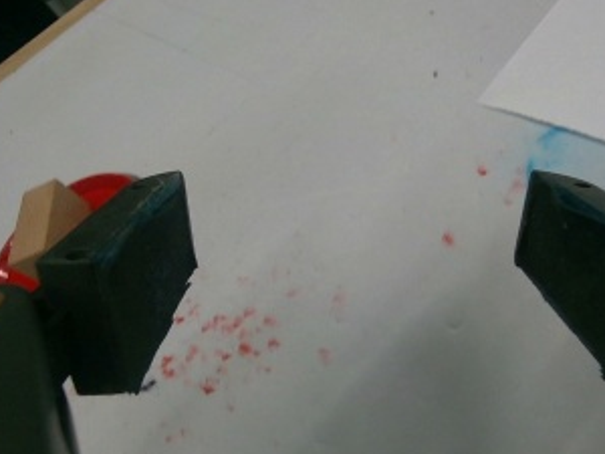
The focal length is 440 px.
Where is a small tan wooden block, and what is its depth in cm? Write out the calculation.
Location: (55, 210)
Edge pixels: (9, 263), (67, 190)
Size in pixels = √((67 - 9)² + (263 - 190)²) = 93 px
True size ≈ 3.3 cm
Distance from the camera = focal length · true size / size in pixels = 440 · 3.3 / 93 = 15.6 cm
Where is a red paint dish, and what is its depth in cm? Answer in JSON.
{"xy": [95, 188], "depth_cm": 19.4}
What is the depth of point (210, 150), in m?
0.206
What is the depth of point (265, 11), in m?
0.261
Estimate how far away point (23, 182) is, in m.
0.244
